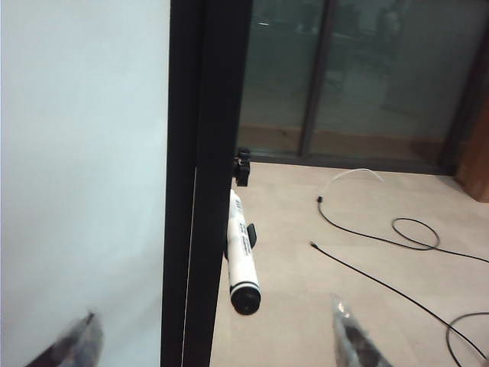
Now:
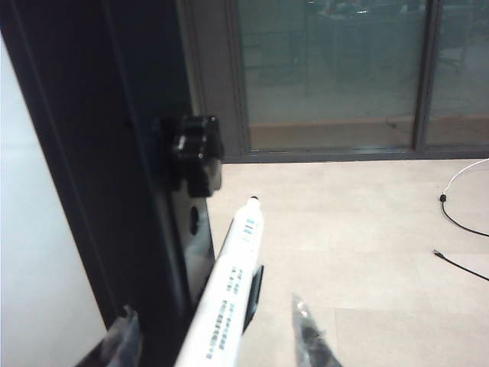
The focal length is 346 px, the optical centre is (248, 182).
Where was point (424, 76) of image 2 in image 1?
[312, 94]
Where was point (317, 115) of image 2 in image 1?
hidden
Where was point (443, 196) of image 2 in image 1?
[320, 198]
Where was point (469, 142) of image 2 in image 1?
[342, 154]
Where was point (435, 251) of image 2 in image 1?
[311, 243]
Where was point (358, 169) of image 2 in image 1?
[253, 169]
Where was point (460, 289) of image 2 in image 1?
[328, 273]
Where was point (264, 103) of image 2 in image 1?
hidden
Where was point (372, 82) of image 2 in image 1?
[270, 93]
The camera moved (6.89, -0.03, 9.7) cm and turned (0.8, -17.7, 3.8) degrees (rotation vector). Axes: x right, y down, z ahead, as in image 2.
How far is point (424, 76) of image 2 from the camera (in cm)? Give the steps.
Match in image 1: (312, 94)
Lens distortion: small
Corrected for the turn = (312, 94) rotated by (-0.8, 17.7, -3.8) degrees = (426, 81)
Shift in y = 81 - 76 = 5 px, too small to triangulate
Depth by eye ~ 196.3 cm
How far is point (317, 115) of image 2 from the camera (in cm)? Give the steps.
Match in image 1: hidden, so can't triangulate
Depth by eye ~ 214.0 cm
